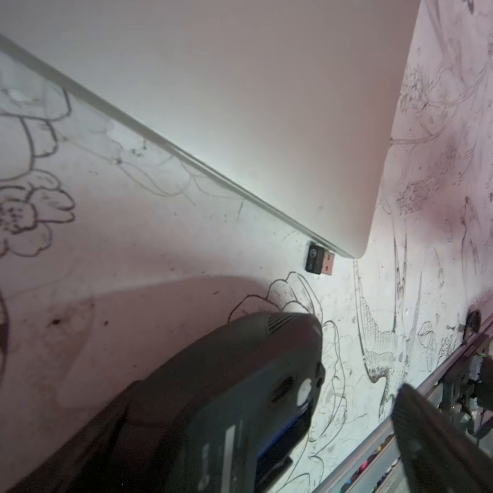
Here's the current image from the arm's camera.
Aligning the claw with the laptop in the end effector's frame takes 0.2in left and 3.5in up.
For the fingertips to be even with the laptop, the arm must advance 2.4in.
